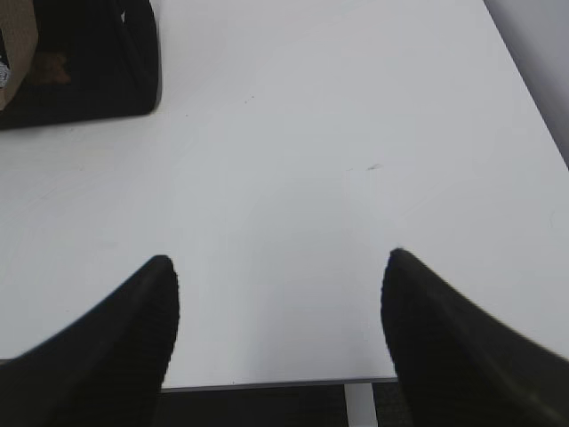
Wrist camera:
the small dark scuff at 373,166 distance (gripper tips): 0.296 metres
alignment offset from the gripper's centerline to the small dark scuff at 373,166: right: 0.089 metres; down: 0.067 metres
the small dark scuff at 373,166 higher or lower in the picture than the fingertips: higher
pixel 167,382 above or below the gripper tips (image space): below
